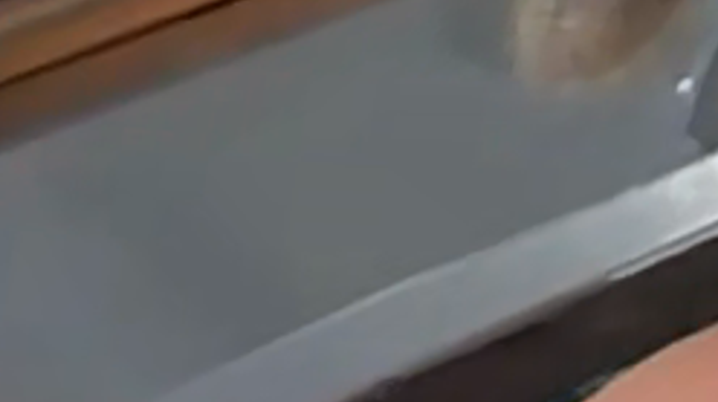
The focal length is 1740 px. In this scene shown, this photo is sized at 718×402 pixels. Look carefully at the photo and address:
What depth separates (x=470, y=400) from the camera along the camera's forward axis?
0.56m

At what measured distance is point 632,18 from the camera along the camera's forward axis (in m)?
0.75

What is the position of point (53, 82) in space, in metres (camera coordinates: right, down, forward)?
(-0.129, -0.050, 0.729)

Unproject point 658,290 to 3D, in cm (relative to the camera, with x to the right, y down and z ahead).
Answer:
(9.7, 2.9, 57.1)

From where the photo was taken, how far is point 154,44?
745mm

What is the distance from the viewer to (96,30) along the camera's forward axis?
28.88 inches

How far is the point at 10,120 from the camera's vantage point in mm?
726

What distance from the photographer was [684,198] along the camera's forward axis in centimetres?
58.3

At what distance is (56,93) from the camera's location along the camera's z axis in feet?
2.41

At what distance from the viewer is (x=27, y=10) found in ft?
2.37

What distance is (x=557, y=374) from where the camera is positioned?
1.903ft
